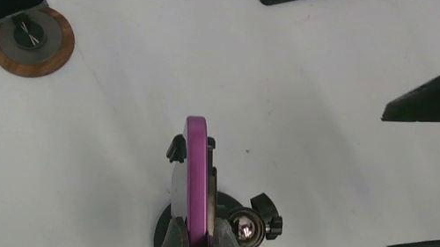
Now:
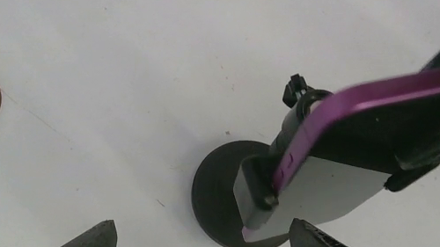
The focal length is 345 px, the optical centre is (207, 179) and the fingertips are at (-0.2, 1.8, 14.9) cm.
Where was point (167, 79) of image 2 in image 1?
[216, 84]
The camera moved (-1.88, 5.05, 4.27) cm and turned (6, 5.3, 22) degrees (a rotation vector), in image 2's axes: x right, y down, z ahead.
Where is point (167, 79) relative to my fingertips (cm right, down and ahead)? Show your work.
Match in image 1: (216, 84)
Lens distortion: small
Without the rotation = (216, 84) rotated by (-6, -5.3, -22) degrees = (156, 130)
Shift in y = 130 - 79 = 51 px
Pixels from centre = 130 - 179 = -49 px
Depth = (focal length * move down - pixels from centre * move ahead) / shift = (345 * 5.05 - (-49) * 4.27) / 51 = (1742.25 - (-209.23)) / 51 = 1951.48 / 51 = 38.3 cm
Right of the camera = (x - centre x) * depth / focal length = (167 - 207) * 38.3 / 345 = -4.4 cm
Down from the camera = (y - centre y) * depth / focal length = (79 - 179) * 38.3 / 345 = -11.1 cm
From the fingertips = (right, down, depth) - fingertips = (-4.4, -11.1, 38.3) - (-0.2, 1.8, 14.9) = (-4.2, -12.9, 23.4) cm
Between the fingers? no
